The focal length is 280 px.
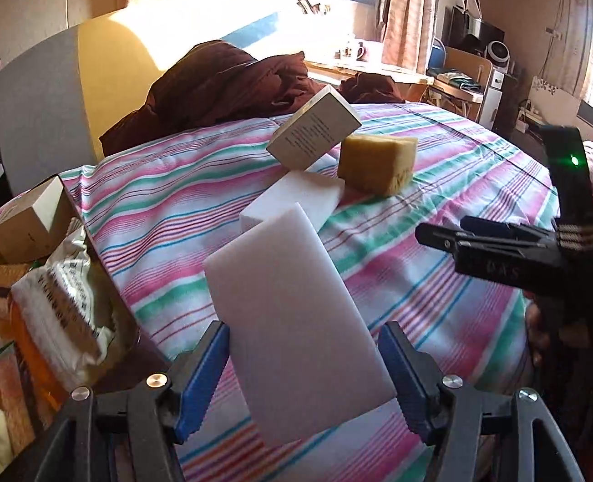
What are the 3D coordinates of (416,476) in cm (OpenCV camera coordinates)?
(6.2, 12.3, 9.7)

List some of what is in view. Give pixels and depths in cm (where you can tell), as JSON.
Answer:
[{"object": "tilted carton", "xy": [314, 134], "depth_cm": 28.0}, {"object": "striped cloth", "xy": [423, 278], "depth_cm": 20.1}, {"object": "white foam block", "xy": [296, 319], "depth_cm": 10.9}, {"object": "storage box", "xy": [50, 223]}, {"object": "yellow sponge", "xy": [376, 164], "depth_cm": 27.4}]

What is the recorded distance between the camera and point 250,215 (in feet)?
0.71

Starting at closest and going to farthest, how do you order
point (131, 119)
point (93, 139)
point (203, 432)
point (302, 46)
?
point (203, 432) < point (131, 119) < point (93, 139) < point (302, 46)

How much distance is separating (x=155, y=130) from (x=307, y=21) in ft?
3.48

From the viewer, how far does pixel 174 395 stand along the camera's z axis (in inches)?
2.60

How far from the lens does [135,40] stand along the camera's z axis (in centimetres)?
62.1

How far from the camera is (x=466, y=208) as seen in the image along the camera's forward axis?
277 mm

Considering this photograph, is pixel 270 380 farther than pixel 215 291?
No

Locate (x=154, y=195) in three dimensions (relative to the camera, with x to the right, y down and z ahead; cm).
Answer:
(-15.7, -5.1, 27.7)

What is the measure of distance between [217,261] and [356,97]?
25.19 inches

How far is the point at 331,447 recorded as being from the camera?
112 millimetres

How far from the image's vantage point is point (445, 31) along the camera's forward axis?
62.22 inches

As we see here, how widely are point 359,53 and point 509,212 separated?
51.82 inches

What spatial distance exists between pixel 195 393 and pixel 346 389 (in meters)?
0.05

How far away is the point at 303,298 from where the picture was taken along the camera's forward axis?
11.2 cm

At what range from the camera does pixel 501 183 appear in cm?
35.1

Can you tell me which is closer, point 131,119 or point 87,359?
point 87,359
